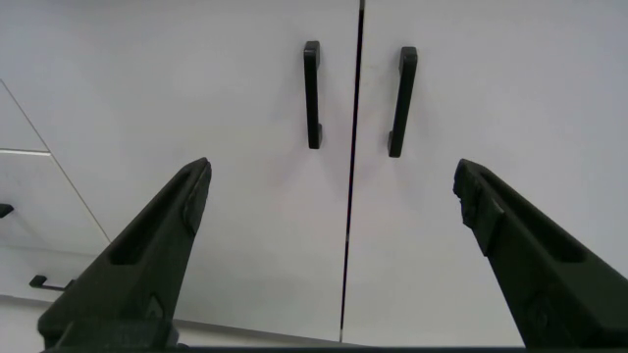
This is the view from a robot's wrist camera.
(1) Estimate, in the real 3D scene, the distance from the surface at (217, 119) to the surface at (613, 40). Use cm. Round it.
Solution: about 32 cm
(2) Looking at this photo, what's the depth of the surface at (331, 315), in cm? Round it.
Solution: about 53 cm
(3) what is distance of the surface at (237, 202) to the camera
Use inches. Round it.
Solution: about 15 in
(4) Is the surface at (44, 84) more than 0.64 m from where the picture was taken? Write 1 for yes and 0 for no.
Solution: 0
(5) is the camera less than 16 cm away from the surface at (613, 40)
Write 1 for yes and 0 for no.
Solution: 0
